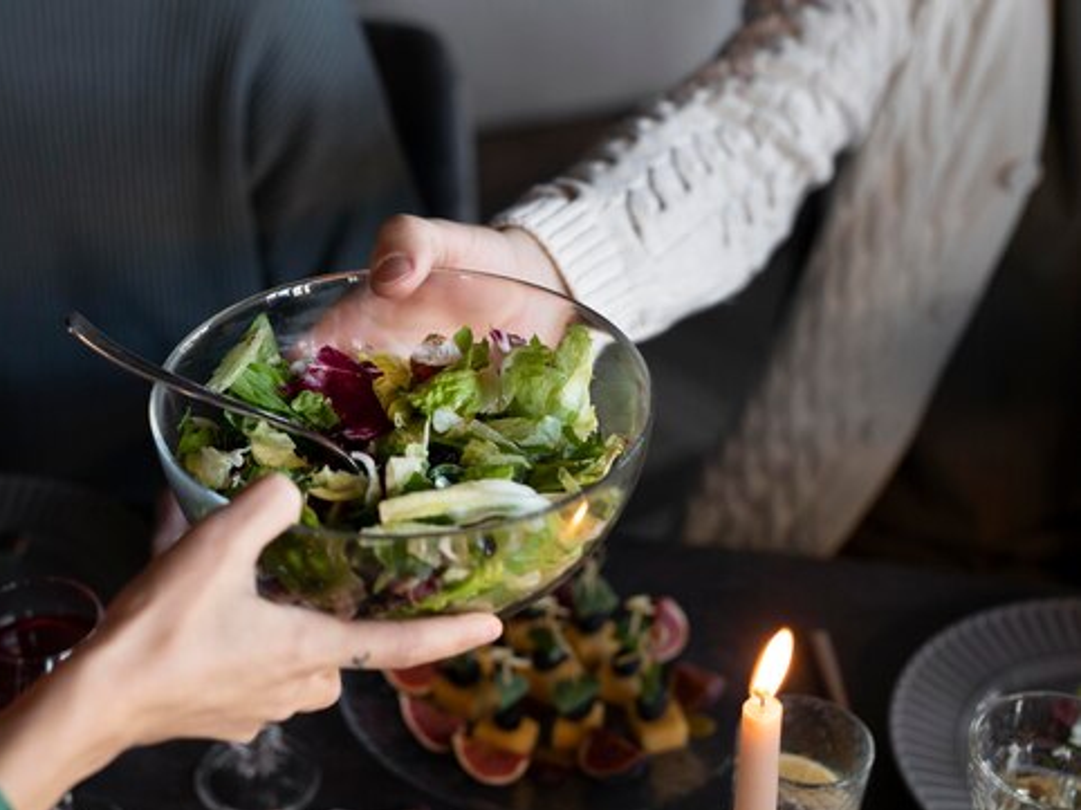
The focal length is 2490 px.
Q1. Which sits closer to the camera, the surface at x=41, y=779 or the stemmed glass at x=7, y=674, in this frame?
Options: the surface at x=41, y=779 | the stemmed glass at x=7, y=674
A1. the surface at x=41, y=779

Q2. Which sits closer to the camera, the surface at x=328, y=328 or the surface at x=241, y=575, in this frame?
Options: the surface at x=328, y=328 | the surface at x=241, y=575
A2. the surface at x=241, y=575

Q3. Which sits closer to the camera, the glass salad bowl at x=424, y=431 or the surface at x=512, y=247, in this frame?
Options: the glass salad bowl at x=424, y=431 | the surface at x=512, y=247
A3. the glass salad bowl at x=424, y=431

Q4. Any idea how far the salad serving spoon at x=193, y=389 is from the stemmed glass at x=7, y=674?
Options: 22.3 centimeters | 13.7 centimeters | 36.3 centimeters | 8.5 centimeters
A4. 22.3 centimeters

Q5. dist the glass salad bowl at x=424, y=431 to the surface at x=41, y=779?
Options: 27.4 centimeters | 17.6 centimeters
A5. 27.4 centimeters

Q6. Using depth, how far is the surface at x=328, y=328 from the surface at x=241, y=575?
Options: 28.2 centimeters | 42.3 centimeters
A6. 28.2 centimeters

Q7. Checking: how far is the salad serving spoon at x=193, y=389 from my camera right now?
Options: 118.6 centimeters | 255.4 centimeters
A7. 118.6 centimeters

